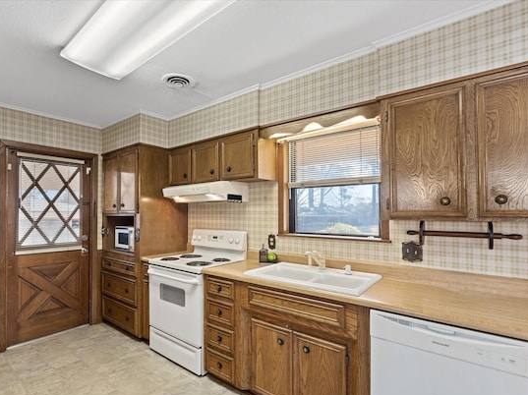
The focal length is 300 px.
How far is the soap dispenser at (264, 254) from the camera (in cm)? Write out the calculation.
Endpoints: (263, 243), (263, 263)
Real span ≈ 17.9 cm
Apparent span = 263 − 243 = 20 px
Depth = focal length × real span / apparent span = 300 × 17.9 / 20 = 268.5 cm
